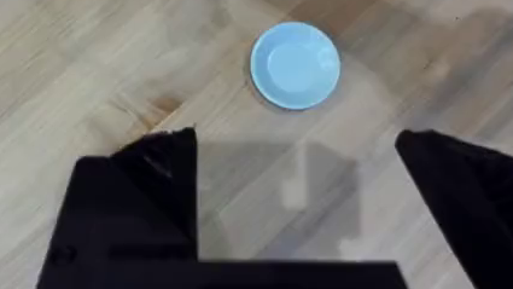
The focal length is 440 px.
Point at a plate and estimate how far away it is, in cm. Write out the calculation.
Position in the image: (293, 56)
Edge pixels: (250, 65), (339, 65)
Apparent size = 339 - 250 = 89 px
Physical size ~ 7.9 cm
Depth = focal length * physical size / apparent size = 440 * 7.9 / 89 = 39.1 cm
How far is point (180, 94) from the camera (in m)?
0.39
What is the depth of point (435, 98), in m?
0.40
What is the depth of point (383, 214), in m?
0.38
